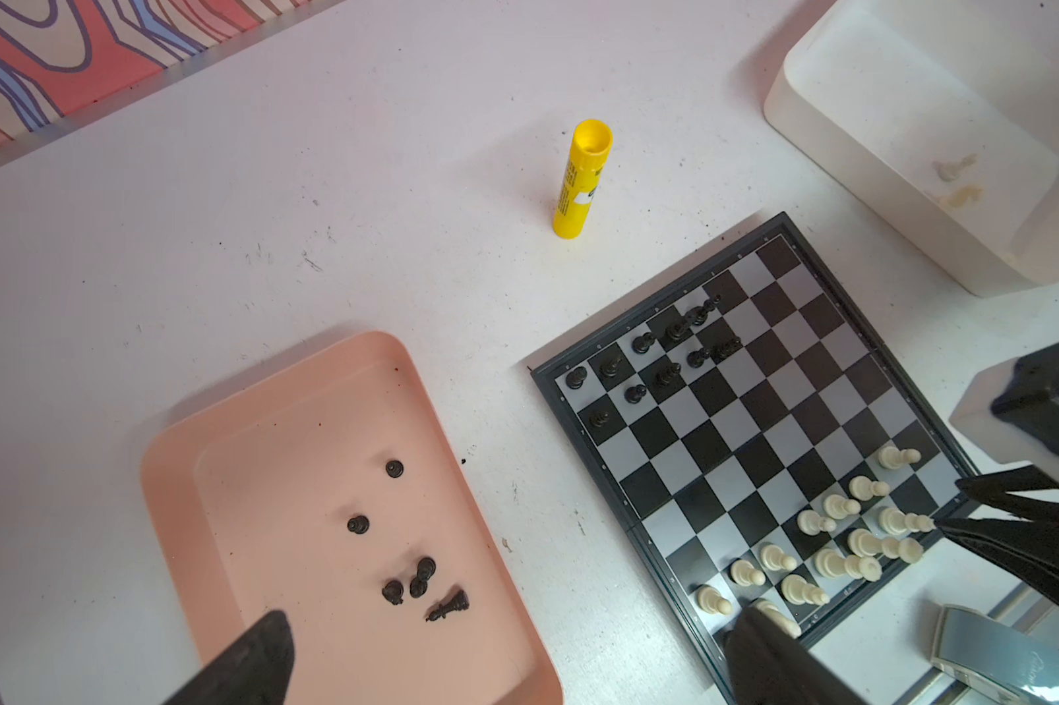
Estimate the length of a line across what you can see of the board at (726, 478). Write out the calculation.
Actual size ≈ 24.5 cm
Edges: (632, 539), (901, 368)
Apparent size = √((901 − 632)² + (539 − 368)²) = 319 px
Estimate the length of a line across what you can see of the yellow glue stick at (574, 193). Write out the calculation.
Actual size ≈ 9.0 cm
Edges: (560, 236), (599, 120)
Apparent size = √((599 − 560)² + (236 − 120)²) = 122 px
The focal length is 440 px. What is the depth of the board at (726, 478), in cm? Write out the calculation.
Depth = focal length × actual size / apparent size = 440 × 24.5 / 319 = 33.8 cm
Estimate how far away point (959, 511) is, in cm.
31.7
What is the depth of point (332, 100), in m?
0.394
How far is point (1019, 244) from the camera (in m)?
0.388
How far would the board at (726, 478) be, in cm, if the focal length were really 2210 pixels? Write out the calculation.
Depth = focal length × actual size / apparent size = 2210 × 24.5 / 319 = 169.7 cm
